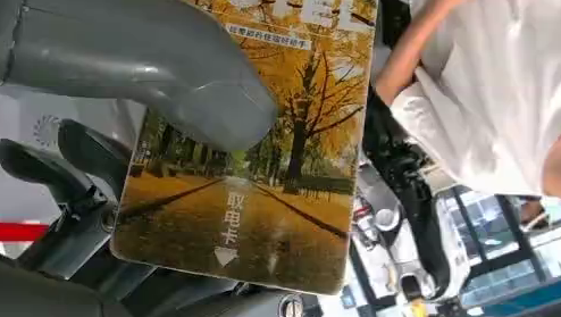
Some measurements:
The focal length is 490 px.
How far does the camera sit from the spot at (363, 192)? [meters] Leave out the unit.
1.881
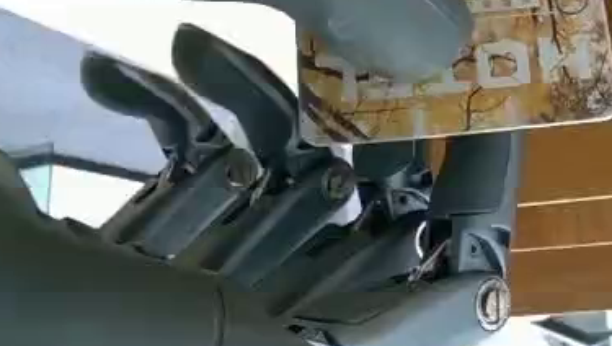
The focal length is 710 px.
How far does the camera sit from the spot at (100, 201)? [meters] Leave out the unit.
3.717
